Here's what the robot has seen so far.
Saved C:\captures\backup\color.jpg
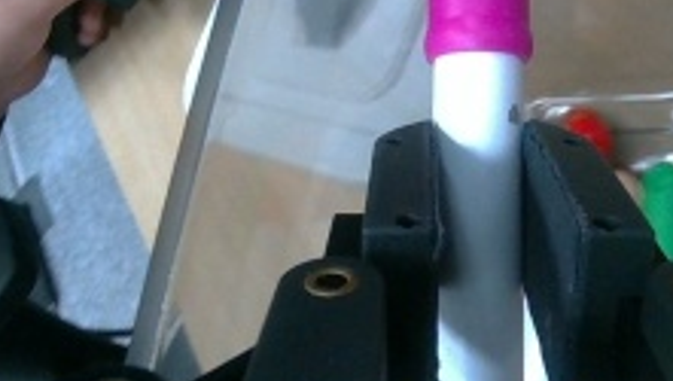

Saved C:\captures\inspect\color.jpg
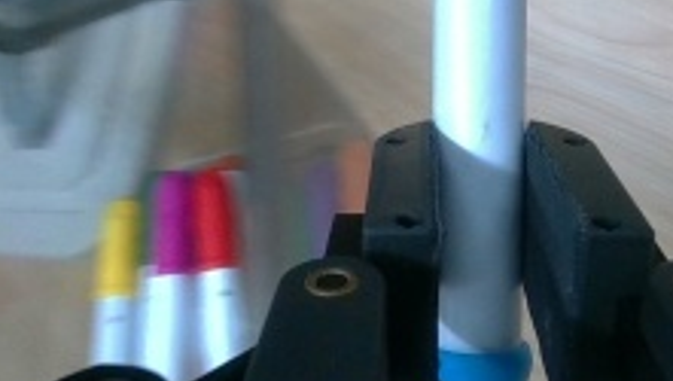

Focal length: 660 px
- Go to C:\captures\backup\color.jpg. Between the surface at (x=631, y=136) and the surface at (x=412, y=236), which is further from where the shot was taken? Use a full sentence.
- Checking the surface at (x=412, y=236) against the surface at (x=631, y=136), the farther from the camera turns out to be the surface at (x=631, y=136).
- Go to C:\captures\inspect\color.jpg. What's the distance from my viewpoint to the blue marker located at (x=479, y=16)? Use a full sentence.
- The blue marker located at (x=479, y=16) appears at a camera distance of 92 millimeters.
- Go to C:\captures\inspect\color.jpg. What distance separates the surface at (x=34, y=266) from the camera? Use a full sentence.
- The distance from the camera to the surface at (x=34, y=266) is 379 millimeters.
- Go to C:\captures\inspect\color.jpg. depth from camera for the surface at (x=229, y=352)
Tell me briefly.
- The scene depth at the surface at (x=229, y=352) is 273 millimeters.
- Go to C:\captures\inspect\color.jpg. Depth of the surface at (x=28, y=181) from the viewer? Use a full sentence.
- From where the picture was taken, the surface at (x=28, y=181) is about 390 millimeters away.
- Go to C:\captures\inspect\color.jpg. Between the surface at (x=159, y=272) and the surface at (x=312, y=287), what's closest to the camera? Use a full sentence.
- Between the surface at (x=159, y=272) and the surface at (x=312, y=287), the one more in the foreground is the surface at (x=312, y=287).
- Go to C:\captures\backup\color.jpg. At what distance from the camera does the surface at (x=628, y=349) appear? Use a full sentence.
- The range from the camera to the surface at (x=628, y=349) is 74 millimeters.
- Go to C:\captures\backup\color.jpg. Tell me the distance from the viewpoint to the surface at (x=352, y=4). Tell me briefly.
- The depth of the surface at (x=352, y=4) is 215 millimeters.
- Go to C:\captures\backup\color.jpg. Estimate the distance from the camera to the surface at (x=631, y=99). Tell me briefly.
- The surface at (x=631, y=99) is at a depth of 241 millimeters.
